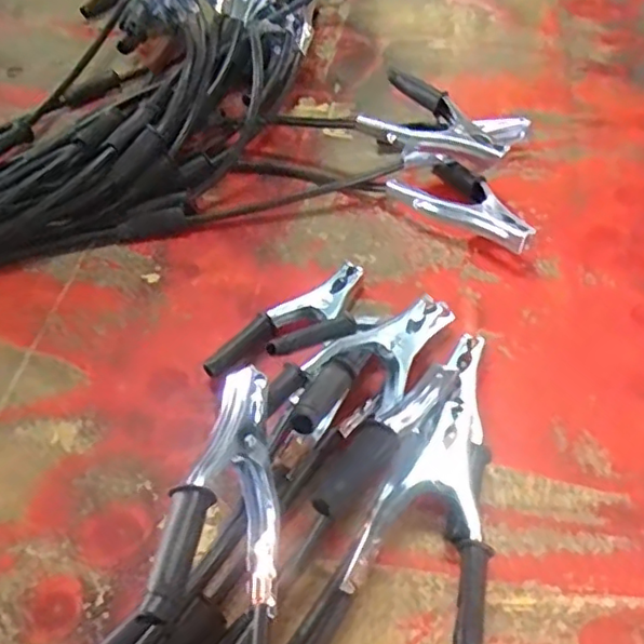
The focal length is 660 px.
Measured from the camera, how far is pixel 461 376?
0.454 meters

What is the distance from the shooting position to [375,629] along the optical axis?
379 millimetres

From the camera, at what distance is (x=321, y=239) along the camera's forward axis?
1.925ft

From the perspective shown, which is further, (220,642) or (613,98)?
(613,98)

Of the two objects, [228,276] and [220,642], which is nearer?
[220,642]

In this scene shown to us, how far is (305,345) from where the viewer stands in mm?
452

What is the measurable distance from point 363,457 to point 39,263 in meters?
0.374

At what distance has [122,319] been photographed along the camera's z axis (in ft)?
1.769

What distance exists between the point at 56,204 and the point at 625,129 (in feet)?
1.830

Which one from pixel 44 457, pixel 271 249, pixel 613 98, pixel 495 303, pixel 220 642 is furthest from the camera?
pixel 613 98

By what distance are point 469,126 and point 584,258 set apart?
0.494 ft

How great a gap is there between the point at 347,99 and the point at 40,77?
39.8 centimetres

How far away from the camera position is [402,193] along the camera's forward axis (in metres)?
0.597

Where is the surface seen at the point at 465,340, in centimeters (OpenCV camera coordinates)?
(10.5, 1.4, 47.9)

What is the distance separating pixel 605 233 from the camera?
568mm

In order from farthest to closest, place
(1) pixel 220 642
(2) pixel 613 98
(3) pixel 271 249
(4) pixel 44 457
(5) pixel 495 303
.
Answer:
1. (2) pixel 613 98
2. (3) pixel 271 249
3. (5) pixel 495 303
4. (4) pixel 44 457
5. (1) pixel 220 642

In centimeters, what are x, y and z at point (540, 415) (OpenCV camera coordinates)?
(15.5, 6.6, 46.3)

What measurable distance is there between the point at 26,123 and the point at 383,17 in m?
0.448

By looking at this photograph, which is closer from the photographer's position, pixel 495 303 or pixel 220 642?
pixel 220 642

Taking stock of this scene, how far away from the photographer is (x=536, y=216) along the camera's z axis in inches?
23.22

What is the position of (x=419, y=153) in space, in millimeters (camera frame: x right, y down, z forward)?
(90, -155, 604)

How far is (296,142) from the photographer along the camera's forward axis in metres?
0.674

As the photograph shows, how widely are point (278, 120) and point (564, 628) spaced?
52.7cm
